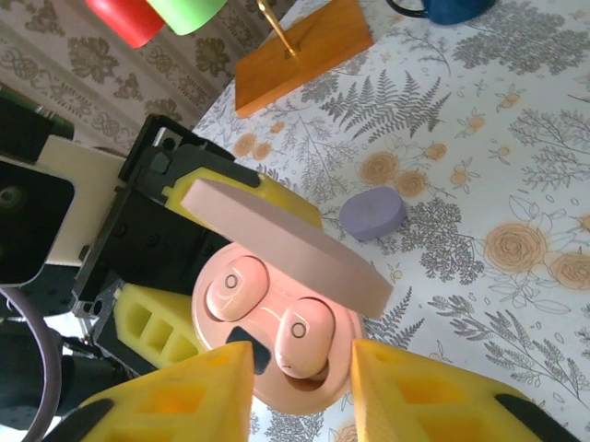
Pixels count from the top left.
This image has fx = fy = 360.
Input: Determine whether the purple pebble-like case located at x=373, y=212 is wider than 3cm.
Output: yes
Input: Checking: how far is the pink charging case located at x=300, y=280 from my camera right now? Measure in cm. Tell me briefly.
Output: Its depth is about 7.1cm.
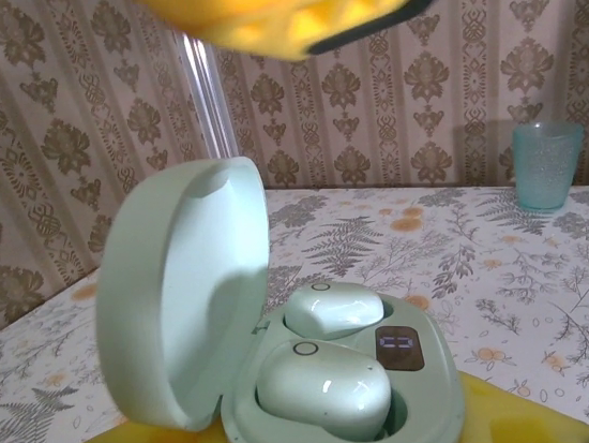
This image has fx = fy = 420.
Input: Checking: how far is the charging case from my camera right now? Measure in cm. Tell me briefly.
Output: Its depth is about 6.9cm.
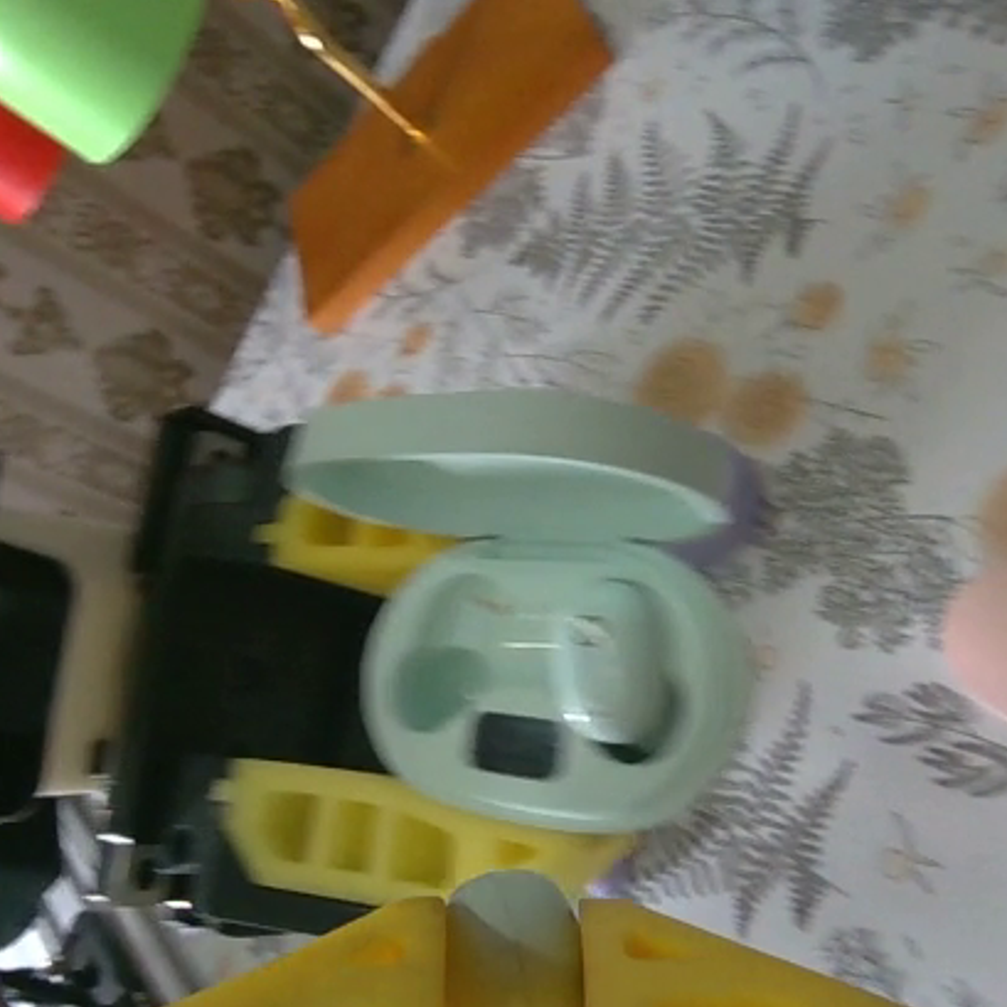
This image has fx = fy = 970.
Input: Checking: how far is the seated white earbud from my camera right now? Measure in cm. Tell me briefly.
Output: Its depth is about 12.2cm.
